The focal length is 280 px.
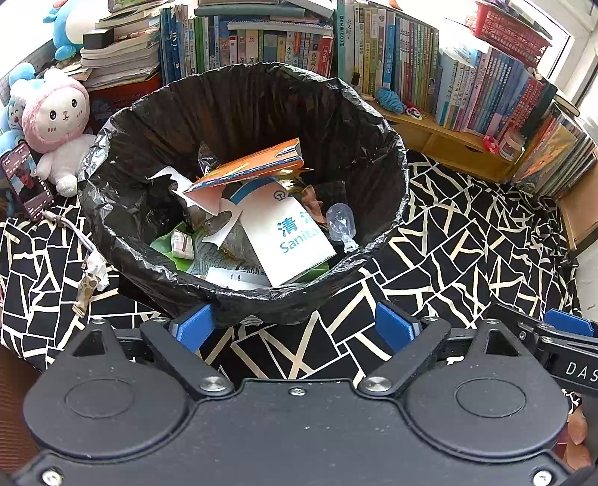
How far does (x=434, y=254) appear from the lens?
0.445 metres

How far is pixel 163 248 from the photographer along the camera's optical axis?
286 millimetres

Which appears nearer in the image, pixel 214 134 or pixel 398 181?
pixel 398 181

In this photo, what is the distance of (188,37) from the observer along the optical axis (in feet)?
1.339

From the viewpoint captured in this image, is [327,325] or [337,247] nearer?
[337,247]

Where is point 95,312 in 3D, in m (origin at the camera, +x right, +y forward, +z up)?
(-0.301, 0.327, -0.114)

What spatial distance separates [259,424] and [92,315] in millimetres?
414

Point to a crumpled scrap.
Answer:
(92, 273)

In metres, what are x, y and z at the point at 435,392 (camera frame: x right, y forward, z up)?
(0.033, 0.052, -0.037)

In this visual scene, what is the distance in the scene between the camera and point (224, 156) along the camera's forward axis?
340mm

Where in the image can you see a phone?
(26, 180)

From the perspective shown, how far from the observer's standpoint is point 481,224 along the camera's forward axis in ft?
1.635

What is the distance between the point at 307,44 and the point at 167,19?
278 mm

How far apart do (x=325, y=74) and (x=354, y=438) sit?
1.822 ft

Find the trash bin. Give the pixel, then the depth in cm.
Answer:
(243, 187), 28.1 cm

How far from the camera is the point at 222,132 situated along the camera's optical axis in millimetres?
319

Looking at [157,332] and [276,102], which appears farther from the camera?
[276,102]

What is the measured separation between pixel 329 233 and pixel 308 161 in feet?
0.349

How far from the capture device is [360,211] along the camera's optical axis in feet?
0.856

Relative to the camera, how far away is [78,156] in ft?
1.387
